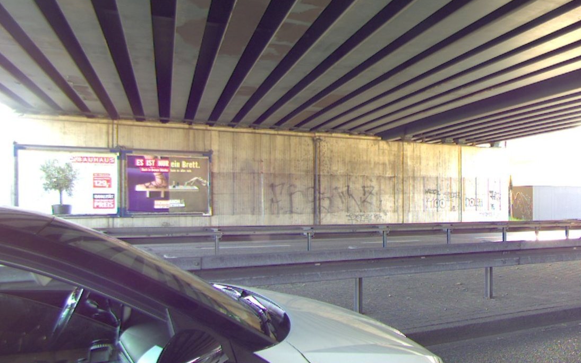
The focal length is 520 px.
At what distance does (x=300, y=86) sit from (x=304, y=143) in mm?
9147

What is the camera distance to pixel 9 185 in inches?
905

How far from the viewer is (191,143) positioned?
84.1 ft

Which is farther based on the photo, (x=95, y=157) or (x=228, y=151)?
(x=228, y=151)

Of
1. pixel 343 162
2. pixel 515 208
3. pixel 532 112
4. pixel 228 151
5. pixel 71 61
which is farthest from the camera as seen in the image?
pixel 515 208

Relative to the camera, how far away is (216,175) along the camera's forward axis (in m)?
26.0

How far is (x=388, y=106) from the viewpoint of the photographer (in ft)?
72.1

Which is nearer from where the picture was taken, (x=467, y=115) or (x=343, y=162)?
(x=467, y=115)

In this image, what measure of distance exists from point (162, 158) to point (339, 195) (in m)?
9.10

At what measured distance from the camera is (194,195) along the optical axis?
25.5 meters

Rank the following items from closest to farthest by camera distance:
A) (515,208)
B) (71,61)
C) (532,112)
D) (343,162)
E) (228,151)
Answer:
(71,61)
(532,112)
(228,151)
(343,162)
(515,208)

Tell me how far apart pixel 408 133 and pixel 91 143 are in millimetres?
16725

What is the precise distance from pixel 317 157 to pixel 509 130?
1194 cm

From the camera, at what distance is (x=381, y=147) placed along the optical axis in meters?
29.3

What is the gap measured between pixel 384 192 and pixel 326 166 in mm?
3789

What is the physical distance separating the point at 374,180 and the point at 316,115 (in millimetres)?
6134

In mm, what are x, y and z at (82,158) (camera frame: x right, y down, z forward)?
(-8631, -894, 23893)

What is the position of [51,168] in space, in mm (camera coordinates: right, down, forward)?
(-9657, -471, 23505)

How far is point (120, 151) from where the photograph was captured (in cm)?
2443

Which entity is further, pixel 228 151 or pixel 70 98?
pixel 228 151

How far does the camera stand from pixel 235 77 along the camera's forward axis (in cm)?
2090

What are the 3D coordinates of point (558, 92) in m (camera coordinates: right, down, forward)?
(10.35, -3.36, 18.97)

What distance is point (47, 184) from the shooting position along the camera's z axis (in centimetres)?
2342
